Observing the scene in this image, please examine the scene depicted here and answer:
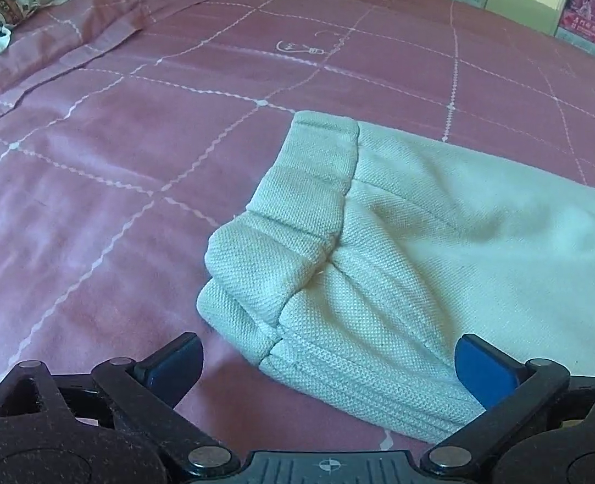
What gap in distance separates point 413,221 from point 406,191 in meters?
0.02

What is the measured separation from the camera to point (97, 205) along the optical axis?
0.22 metres

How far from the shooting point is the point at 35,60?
0.35 meters

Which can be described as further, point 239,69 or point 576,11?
point 576,11

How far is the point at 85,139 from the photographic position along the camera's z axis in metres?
0.28

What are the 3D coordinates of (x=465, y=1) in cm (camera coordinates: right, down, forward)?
(73.7, -109.7, 152.7)

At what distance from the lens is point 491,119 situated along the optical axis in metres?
0.41

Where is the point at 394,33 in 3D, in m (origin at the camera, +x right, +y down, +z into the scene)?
(0.141, -0.314, 0.554)

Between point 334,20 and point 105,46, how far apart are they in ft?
1.11

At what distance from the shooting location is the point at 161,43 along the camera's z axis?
0.45 meters

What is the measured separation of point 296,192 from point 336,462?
133mm

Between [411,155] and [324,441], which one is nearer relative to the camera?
[324,441]

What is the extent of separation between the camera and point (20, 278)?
179 mm

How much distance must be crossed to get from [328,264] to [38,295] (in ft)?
0.46

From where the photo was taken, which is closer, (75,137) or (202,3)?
(75,137)

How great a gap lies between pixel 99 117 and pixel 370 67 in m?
0.31

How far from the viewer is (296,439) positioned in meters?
0.14

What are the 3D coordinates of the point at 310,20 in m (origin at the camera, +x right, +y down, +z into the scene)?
(0.014, -0.329, 0.553)

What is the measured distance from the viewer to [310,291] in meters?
0.15

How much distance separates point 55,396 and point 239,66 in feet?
1.33

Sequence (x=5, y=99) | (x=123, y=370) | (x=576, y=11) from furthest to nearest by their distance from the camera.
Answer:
(x=576, y=11)
(x=5, y=99)
(x=123, y=370)

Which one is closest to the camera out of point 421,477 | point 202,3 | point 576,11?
point 421,477

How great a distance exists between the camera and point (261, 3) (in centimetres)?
59.4
